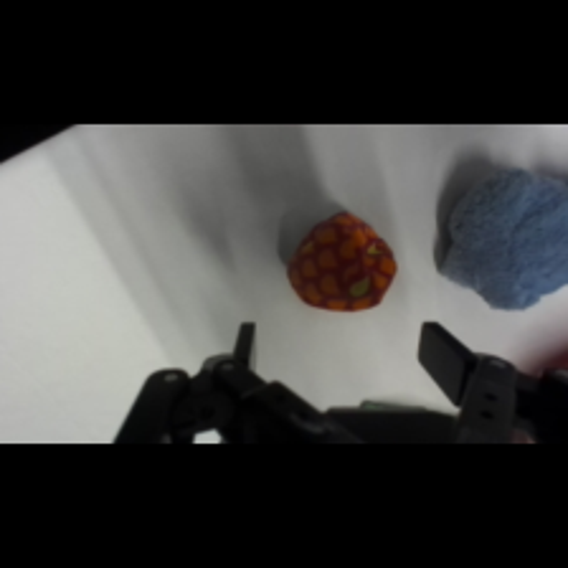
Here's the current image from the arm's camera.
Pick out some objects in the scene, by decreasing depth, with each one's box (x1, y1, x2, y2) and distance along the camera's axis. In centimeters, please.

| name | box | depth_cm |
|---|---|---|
| blue cloth | [441, 170, 568, 309] | 17.4 |
| orange patterned bean bag | [289, 213, 398, 312] | 16.6 |

